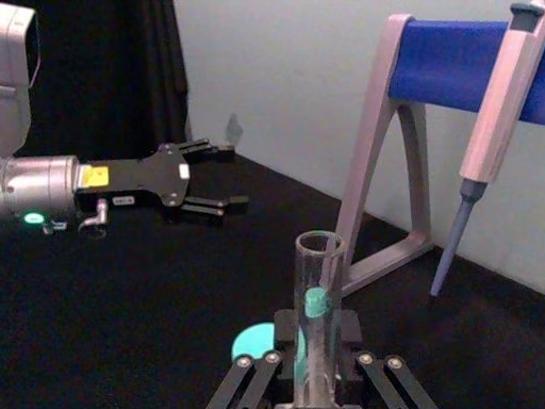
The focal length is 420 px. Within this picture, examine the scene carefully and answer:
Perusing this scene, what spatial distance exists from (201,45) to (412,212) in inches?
24.21

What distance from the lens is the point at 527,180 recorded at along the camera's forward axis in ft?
1.345

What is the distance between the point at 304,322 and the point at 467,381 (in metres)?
0.262

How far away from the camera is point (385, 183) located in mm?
574

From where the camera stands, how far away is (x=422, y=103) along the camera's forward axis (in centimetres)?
40.4

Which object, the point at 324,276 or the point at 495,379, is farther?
the point at 495,379

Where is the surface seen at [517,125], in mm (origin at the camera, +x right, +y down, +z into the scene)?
(247, -80, 403)

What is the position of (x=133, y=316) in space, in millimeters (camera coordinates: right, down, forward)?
(-134, 109, 419)

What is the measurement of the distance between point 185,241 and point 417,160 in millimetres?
306

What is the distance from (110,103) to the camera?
3.147 ft

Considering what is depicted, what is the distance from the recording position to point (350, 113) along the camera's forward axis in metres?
0.594

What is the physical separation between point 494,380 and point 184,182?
1.022ft

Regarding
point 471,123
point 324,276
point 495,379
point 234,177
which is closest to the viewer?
point 324,276

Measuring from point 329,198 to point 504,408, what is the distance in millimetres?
403

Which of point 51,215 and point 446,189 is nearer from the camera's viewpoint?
point 51,215

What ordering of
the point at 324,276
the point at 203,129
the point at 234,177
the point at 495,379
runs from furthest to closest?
the point at 203,129
the point at 234,177
the point at 495,379
the point at 324,276

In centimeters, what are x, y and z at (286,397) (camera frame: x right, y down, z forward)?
(0.5, 6.2, 13.6)

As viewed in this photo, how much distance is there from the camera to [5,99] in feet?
0.980

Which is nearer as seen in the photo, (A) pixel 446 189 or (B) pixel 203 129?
(A) pixel 446 189

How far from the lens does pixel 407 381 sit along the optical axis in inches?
4.98

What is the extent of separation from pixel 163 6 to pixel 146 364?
81.3cm

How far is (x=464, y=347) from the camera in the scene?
36.3 cm

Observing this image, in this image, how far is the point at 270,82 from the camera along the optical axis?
726 mm
